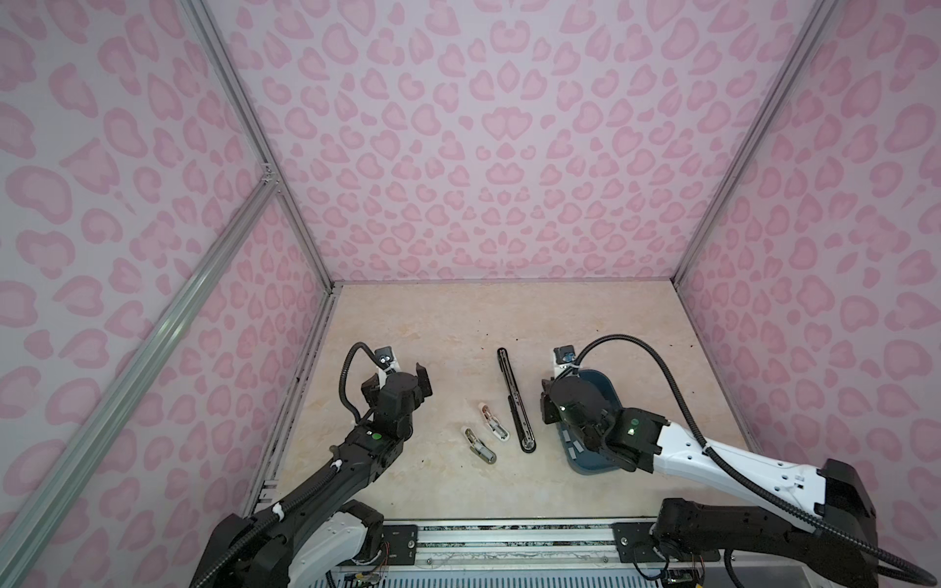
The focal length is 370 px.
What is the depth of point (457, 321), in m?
1.13
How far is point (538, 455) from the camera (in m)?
0.87
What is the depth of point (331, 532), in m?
0.58
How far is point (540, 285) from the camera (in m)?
1.23
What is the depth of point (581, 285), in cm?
123.1
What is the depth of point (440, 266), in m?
1.23
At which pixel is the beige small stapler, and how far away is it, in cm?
(475, 443), 86.5 cm
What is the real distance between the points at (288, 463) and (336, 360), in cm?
28.7
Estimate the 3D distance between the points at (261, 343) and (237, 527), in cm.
60.7
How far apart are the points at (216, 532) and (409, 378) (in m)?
0.33
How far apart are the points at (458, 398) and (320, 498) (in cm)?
49.8
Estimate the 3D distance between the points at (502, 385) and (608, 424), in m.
0.45
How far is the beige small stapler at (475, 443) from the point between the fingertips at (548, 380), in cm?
24.3
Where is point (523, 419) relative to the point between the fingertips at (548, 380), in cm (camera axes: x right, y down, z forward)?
-4.1, 11.6, 11.4
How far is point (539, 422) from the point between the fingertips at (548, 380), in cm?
18.9
